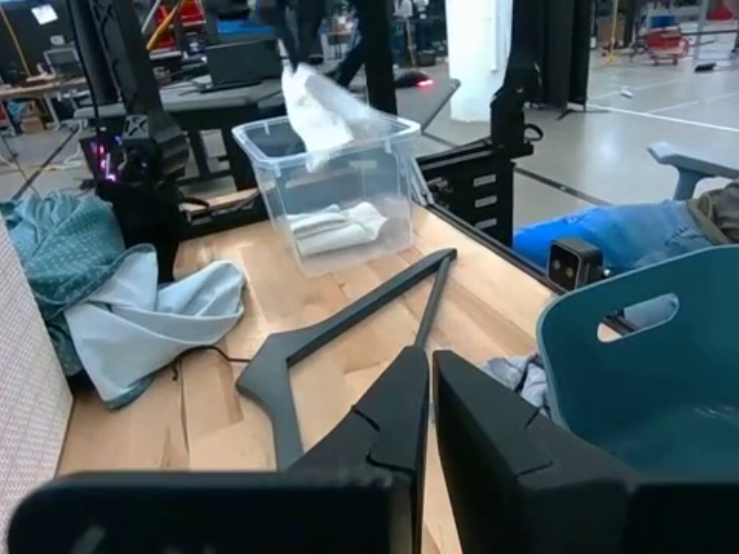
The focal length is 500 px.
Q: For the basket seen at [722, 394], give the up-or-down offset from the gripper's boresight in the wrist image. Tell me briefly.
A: 14.1 cm down relative to the gripper axis.
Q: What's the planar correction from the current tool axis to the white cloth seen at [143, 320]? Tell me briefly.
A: It's 22.7 cm to the left and 13.2 cm down.
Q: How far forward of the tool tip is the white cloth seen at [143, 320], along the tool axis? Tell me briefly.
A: 31.2 cm more.
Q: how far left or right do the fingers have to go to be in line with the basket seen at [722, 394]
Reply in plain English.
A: 23.2 cm to the right to line up with the basket seen at [722, 394].
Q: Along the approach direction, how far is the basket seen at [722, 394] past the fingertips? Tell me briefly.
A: Looks like 20.8 cm.
